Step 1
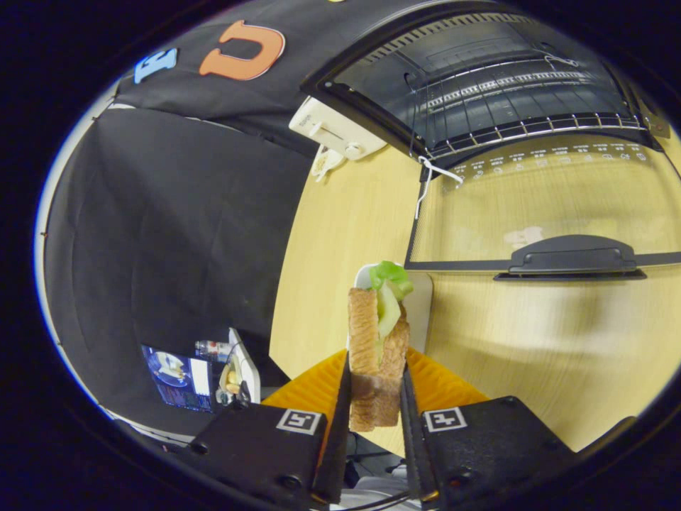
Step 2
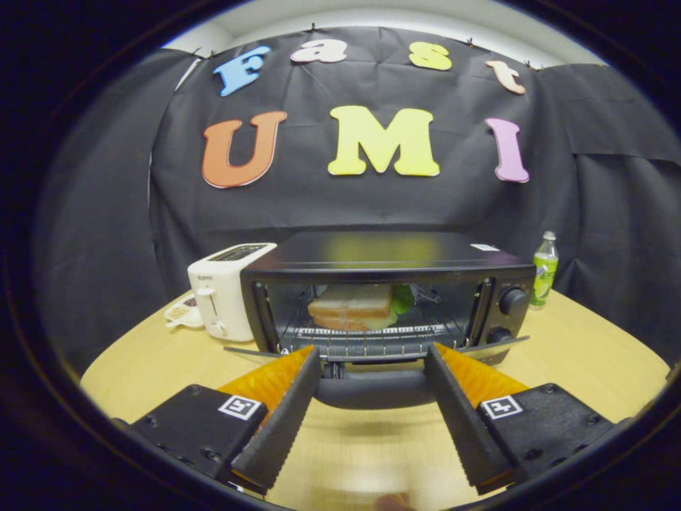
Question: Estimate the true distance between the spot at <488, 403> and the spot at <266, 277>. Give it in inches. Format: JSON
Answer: {"estimate_in": 8.2}

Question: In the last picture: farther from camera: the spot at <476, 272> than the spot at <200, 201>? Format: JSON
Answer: {"estimate": false}

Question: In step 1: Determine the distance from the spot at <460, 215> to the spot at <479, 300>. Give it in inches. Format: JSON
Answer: {"estimate_in": 3.7}

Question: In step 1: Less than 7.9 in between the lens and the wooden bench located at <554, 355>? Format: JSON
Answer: {"estimate": true}

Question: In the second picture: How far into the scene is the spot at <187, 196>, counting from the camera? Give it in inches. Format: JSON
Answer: {"estimate_in": 26.6}

